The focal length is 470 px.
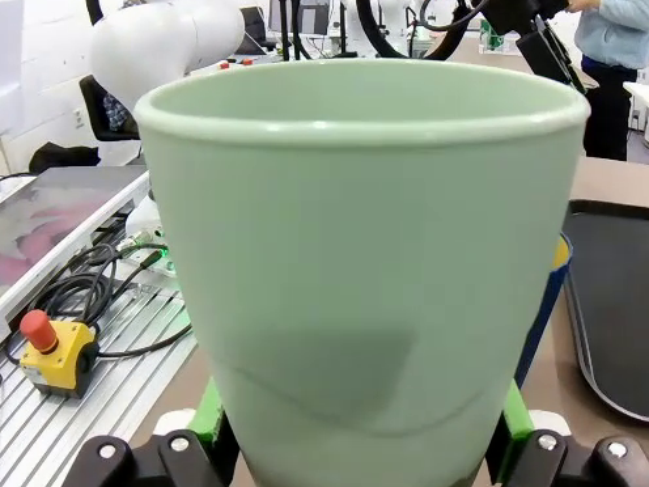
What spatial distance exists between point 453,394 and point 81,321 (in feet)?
1.998

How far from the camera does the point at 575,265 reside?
42.6cm

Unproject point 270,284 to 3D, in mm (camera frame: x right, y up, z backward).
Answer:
(-7, -6, -63)

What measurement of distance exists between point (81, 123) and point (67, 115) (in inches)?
5.16

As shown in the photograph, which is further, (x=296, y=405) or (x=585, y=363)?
(x=585, y=363)

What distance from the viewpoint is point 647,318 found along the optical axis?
344mm

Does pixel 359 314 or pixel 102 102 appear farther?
pixel 102 102

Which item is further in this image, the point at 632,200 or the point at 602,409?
the point at 632,200

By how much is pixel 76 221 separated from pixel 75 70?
241.4 centimetres

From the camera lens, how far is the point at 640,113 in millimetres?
3393

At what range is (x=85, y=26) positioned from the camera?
258.8 centimetres

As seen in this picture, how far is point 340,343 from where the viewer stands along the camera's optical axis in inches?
2.59

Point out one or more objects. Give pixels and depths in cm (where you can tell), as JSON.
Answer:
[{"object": "mug", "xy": [546, 299]}, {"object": "tumbler", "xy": [361, 274], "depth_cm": 5.9}]

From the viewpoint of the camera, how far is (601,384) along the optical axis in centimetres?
29.3

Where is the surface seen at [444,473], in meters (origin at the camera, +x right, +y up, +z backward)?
(0.024, -0.049, -0.089)

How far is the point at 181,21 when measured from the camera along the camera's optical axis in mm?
551

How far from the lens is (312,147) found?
5.1 centimetres

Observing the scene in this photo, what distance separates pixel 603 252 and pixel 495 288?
0.462 meters
